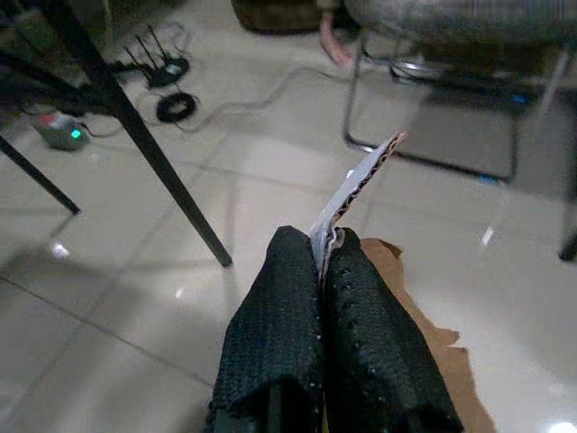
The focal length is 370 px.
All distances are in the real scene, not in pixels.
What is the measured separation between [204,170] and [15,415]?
718 mm

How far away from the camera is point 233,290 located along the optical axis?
84.1cm

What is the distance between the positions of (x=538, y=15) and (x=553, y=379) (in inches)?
24.32

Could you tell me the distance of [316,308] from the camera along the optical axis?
0.210ft

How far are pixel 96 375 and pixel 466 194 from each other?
3.102 ft

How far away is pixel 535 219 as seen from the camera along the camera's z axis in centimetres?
83.4

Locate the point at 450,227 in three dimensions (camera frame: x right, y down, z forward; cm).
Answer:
(37.2, 2.7, 85.2)

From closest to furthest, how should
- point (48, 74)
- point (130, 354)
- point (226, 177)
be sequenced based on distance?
point (48, 74) → point (130, 354) → point (226, 177)

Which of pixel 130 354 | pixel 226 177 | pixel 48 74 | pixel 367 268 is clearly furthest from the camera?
pixel 226 177

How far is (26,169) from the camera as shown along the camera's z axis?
37.62 inches

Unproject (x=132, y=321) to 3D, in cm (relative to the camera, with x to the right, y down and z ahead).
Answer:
(-36.3, 24.2, 83.9)

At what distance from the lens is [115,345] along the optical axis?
815 mm

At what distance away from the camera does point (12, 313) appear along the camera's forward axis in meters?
0.908

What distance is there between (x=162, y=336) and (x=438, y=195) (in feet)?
2.398

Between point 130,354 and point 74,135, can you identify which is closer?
point 130,354

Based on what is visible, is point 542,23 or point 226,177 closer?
point 542,23

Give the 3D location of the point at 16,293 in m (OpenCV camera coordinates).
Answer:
(-0.708, 0.199, 0.942)

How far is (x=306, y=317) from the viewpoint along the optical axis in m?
0.060

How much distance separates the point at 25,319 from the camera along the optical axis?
889 millimetres

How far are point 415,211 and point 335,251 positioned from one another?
866 millimetres

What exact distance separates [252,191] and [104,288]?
44.7 cm

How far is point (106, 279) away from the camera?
917 mm

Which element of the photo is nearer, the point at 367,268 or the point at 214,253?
the point at 367,268
